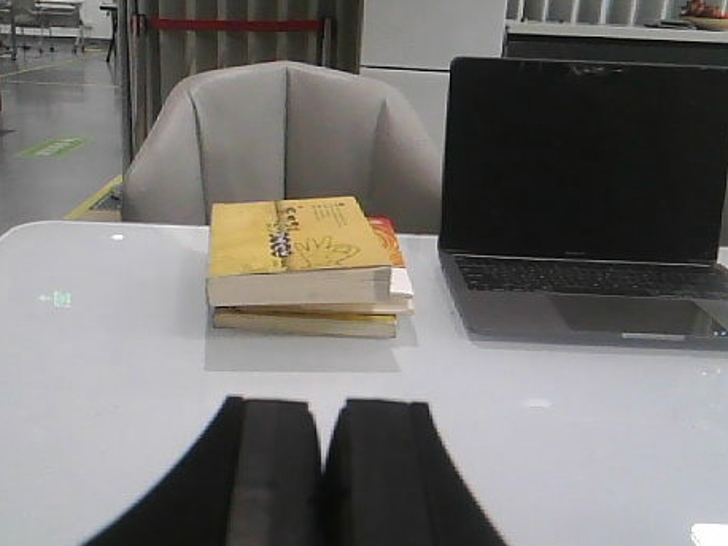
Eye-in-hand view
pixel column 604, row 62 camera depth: 82.3 cm
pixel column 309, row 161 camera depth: 121.5 cm
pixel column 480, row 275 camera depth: 78.3 cm
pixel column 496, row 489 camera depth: 46.4 cm
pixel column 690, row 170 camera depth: 84.3 cm
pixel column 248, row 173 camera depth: 118.4 cm
